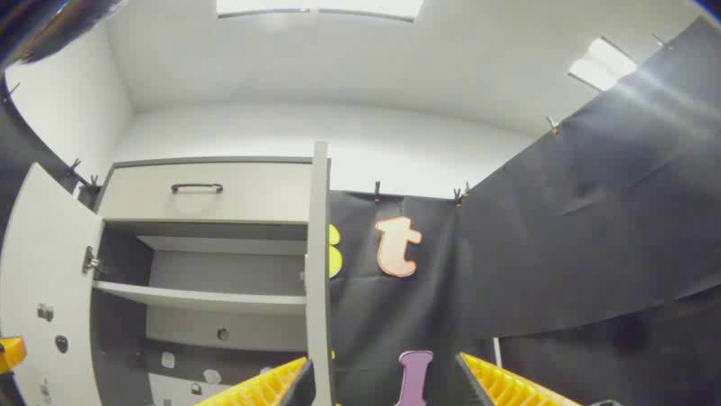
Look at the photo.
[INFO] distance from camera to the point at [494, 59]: 1.876 m.
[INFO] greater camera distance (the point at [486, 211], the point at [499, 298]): The point at [486, 211].
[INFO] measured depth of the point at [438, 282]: 1.036 m.
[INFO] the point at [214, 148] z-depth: 1.936 m.
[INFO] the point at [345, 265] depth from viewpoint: 1.019 m.
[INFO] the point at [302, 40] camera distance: 1.748 m.
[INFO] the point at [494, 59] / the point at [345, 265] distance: 2.141 m.
